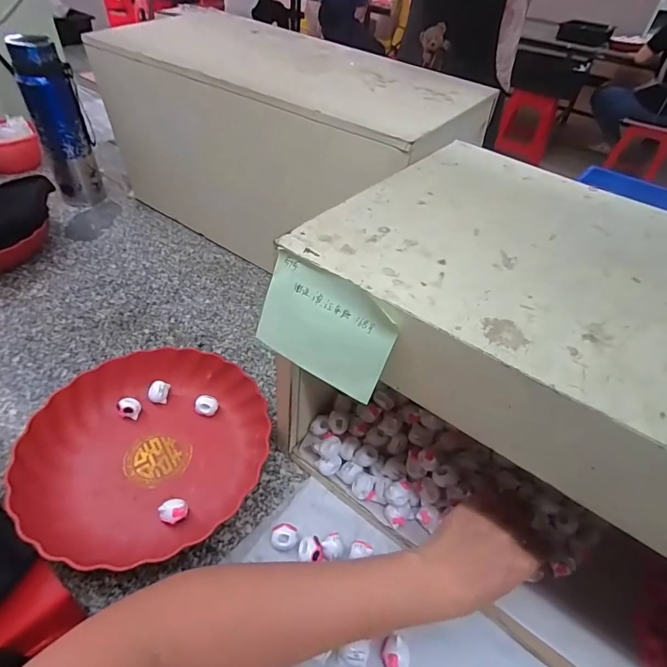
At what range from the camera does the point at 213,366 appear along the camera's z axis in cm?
51.6

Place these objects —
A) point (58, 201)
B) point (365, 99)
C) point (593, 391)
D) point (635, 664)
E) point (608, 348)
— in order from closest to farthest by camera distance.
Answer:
point (593, 391), point (608, 348), point (635, 664), point (365, 99), point (58, 201)

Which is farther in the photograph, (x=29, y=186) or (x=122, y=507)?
(x=29, y=186)

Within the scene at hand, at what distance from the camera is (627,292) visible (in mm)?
264

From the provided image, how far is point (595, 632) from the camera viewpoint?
0.37 metres

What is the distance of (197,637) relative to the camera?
0.844 ft

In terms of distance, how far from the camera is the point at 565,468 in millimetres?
225

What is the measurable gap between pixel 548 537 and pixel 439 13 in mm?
1172

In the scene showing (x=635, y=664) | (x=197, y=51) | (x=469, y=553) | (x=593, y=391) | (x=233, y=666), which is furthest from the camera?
(x=197, y=51)

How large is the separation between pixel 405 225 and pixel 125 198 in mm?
797

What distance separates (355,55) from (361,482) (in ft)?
2.16

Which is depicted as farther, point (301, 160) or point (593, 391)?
point (301, 160)

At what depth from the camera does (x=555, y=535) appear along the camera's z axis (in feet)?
1.30

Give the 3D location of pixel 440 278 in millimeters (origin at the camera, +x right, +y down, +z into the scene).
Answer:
(68, -35, 260)

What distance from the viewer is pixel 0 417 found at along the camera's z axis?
19.02 inches

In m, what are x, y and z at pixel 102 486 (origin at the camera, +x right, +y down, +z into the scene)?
(-0.242, 0.161, 0.428)

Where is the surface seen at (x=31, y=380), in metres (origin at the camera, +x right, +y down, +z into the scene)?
(-0.387, 0.061, 0.523)

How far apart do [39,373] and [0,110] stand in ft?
2.83

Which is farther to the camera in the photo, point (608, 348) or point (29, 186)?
point (29, 186)

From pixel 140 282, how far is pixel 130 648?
55.8cm

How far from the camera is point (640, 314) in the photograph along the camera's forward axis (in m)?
0.25

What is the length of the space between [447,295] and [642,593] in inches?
14.25

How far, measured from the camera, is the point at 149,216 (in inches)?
32.95
